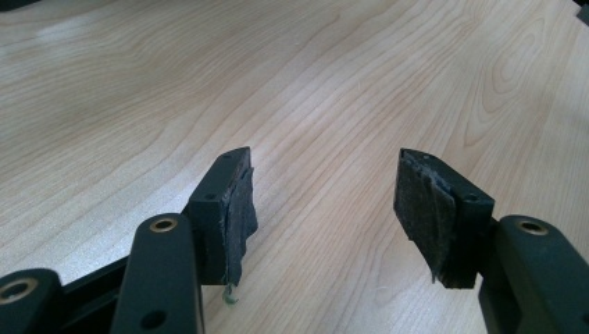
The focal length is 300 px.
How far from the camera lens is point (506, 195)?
0.636 feet

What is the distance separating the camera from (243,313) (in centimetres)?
12.1

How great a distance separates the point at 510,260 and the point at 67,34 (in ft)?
0.67

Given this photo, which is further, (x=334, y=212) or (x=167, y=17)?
(x=167, y=17)

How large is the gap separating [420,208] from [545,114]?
24.1cm

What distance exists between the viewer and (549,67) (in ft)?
0.94

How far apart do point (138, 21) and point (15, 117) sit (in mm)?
79

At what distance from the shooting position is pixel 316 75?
19.0 centimetres

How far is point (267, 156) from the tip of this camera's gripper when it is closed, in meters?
0.05

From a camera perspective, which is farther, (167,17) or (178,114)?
(167,17)

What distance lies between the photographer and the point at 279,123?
16.6cm

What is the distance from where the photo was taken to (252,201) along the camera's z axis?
111 mm

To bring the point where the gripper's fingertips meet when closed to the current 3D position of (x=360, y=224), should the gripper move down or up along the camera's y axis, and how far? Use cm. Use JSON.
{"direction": "down", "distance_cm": 2.7}

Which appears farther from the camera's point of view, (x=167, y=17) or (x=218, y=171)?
(x=167, y=17)

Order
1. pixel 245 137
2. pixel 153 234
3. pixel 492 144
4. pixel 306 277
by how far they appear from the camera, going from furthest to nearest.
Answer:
1. pixel 492 144
2. pixel 245 137
3. pixel 306 277
4. pixel 153 234

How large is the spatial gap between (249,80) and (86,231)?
109 millimetres

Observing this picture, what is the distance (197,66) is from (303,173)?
0.08 meters

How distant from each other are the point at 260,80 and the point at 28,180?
11.7cm

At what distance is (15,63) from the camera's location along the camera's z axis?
0.14 metres

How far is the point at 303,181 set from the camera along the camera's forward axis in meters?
0.15

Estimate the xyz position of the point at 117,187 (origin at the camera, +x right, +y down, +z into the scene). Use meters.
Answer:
(-0.075, 0.008, 0.128)

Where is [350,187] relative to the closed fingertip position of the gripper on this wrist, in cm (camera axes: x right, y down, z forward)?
(2.0, 0.9, 5.0)

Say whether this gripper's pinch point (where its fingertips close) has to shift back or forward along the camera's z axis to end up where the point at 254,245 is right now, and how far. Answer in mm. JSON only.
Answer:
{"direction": "forward", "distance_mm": 22}

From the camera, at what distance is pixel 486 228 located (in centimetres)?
7.2

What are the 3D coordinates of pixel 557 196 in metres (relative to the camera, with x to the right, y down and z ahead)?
(0.183, 0.021, 0.208)

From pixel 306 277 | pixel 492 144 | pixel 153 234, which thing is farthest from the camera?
pixel 492 144

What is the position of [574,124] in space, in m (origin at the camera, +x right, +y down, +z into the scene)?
(0.239, -0.036, 0.255)
